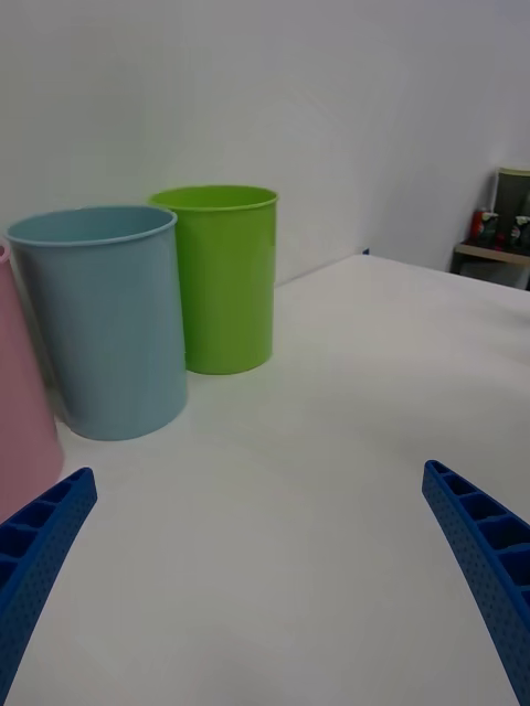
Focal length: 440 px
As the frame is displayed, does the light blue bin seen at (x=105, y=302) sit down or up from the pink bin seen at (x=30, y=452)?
up
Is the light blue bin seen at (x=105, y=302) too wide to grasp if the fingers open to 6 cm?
yes
